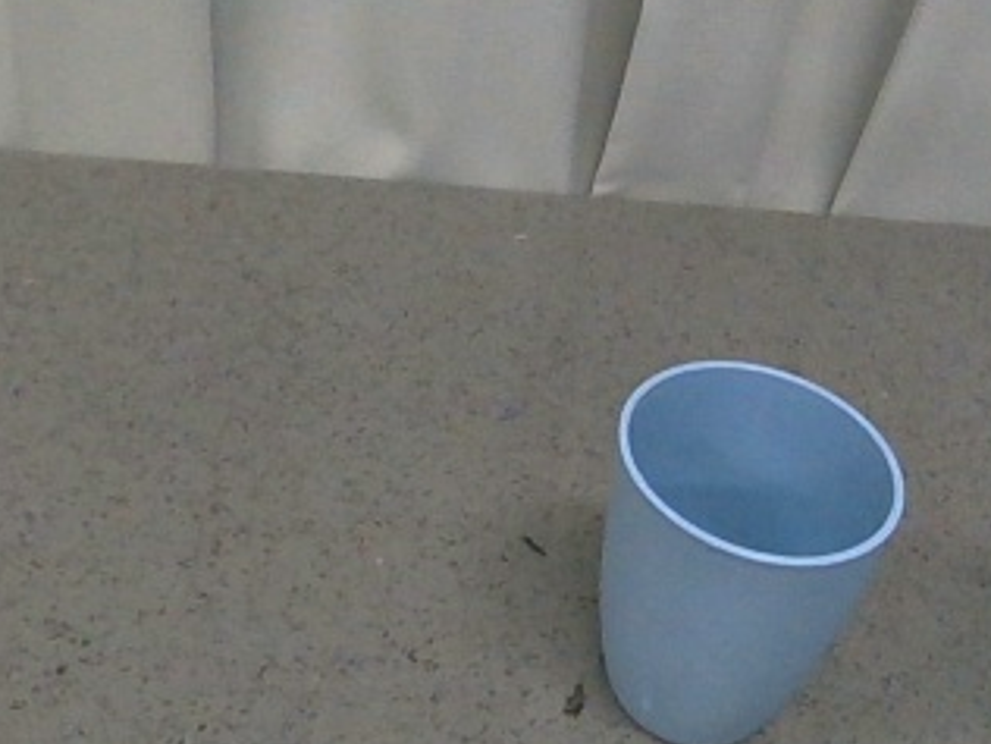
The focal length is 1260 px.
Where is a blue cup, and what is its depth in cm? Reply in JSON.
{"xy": [754, 506], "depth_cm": 40.0}
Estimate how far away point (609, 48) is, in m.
0.633
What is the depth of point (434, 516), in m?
0.464
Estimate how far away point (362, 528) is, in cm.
45.7
